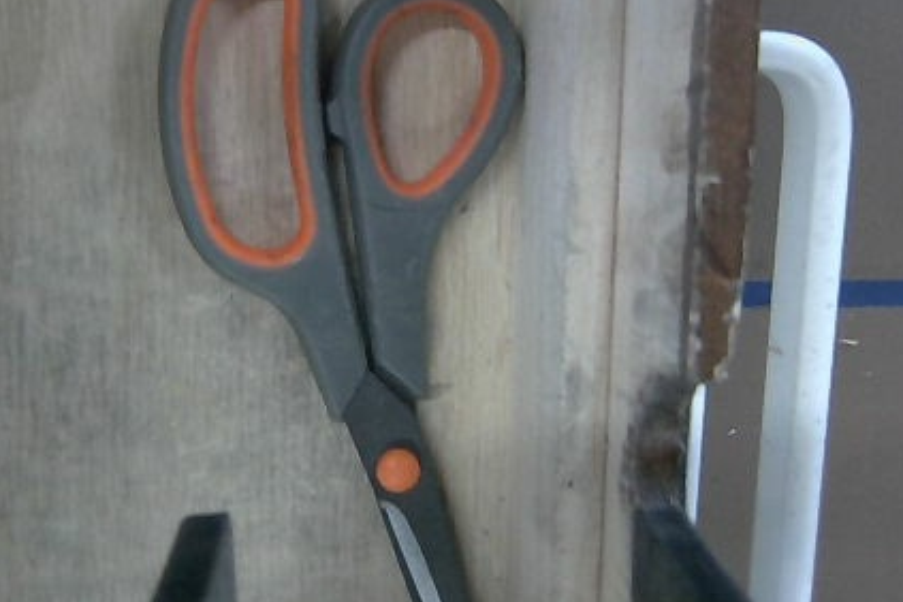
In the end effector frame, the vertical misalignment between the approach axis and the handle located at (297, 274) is 3.7 cm up.
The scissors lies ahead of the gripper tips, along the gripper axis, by 5.7 cm.
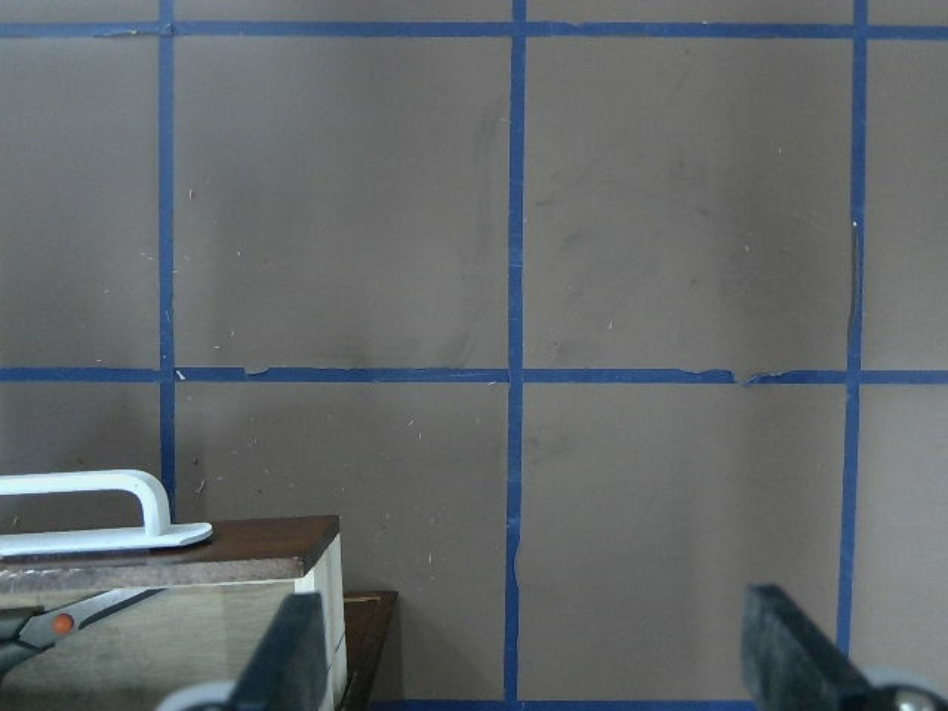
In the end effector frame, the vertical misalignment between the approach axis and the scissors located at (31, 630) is 10.5 cm down.
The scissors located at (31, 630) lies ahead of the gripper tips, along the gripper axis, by 18.5 cm.
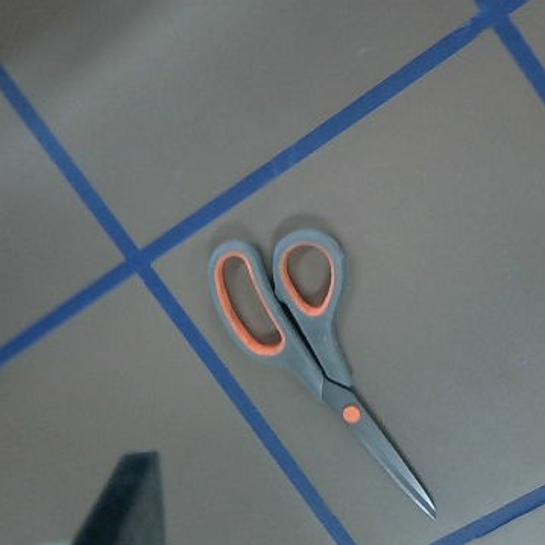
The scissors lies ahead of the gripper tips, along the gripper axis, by 23.1 cm.
